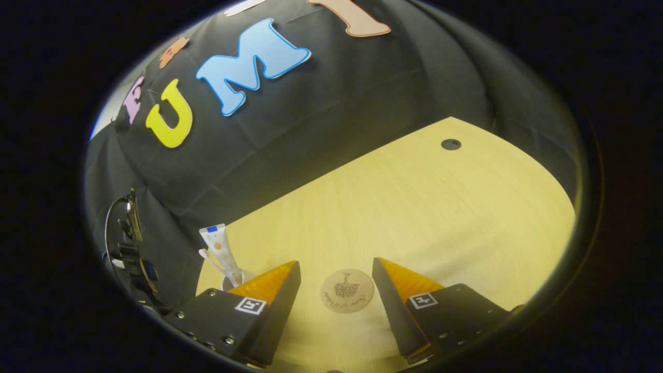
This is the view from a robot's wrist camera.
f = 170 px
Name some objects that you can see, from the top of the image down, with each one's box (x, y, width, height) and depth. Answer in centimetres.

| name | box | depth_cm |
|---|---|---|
| white tube | [199, 224, 43, 63] | 21.5 |
| round cork coaster | [320, 269, 54, 44] | 22.5 |

